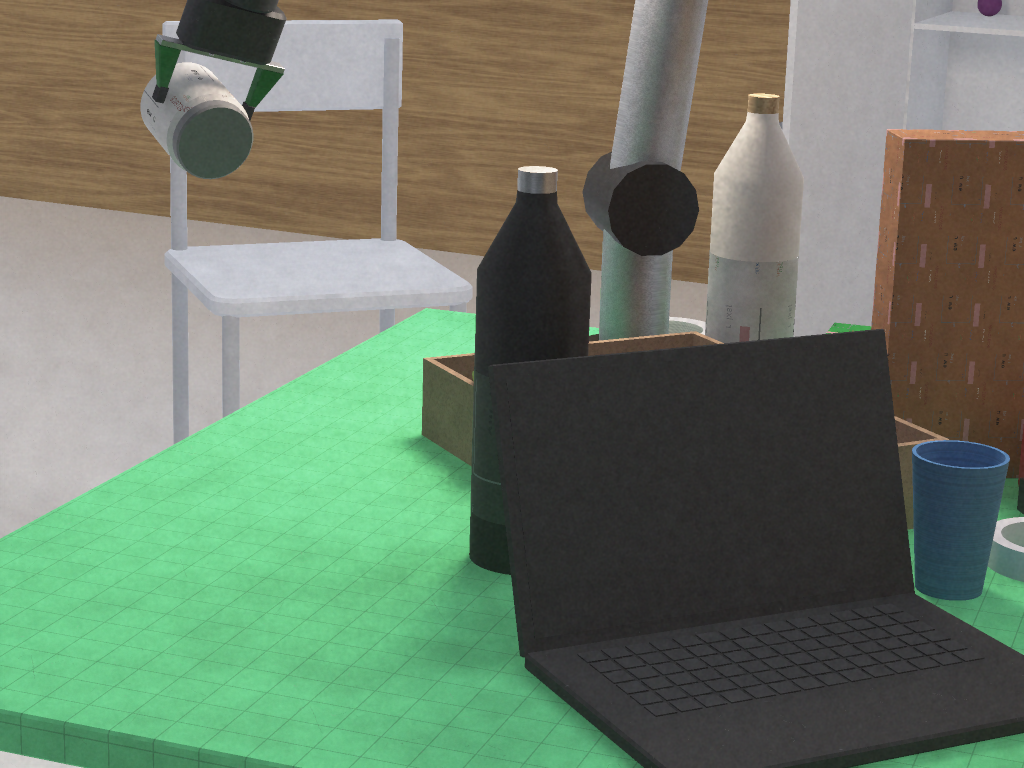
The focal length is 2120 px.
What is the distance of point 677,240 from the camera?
2.14m

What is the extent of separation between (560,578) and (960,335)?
1.886 feet

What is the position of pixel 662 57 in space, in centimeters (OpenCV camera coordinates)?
(14.9, -32.4, 210.7)

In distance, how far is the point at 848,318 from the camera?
3.48 meters

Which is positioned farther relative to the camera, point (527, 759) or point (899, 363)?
point (899, 363)

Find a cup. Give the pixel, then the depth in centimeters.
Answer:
[955, 515], 159.9 centimeters

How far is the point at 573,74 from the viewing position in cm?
569.2

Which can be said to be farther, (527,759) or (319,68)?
(319,68)

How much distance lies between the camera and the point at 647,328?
217.8 centimetres

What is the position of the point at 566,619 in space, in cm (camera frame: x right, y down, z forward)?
(3.8, 16.4, 147.9)

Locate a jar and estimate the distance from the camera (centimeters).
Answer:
[199,122], 200.2 centimeters

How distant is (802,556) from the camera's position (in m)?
1.56

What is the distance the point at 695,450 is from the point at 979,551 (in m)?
0.25

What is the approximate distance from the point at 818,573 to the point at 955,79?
2304 mm

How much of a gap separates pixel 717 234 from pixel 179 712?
891 mm

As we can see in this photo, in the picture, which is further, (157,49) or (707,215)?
(707,215)

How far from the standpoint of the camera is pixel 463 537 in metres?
1.73

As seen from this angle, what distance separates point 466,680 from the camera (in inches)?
56.96

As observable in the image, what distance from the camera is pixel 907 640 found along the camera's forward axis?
1507 mm
